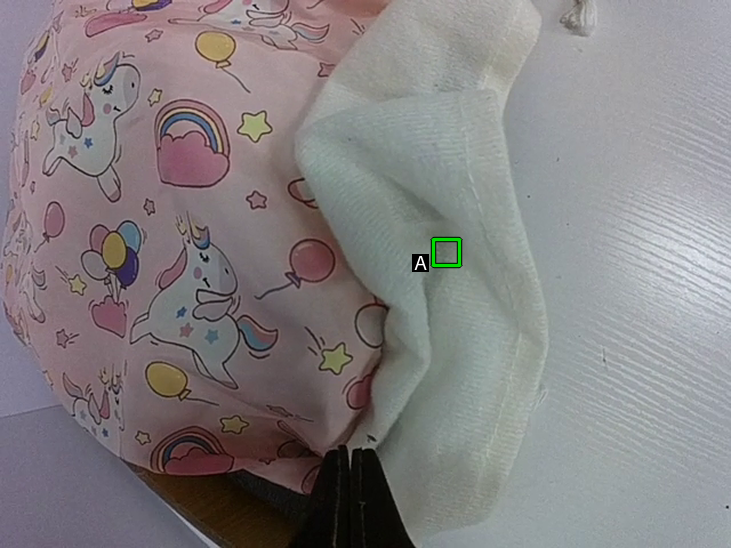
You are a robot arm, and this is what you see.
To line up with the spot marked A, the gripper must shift right.
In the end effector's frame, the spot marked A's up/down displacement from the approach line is 4.4 cm up.
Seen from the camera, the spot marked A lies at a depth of 11.1 cm.
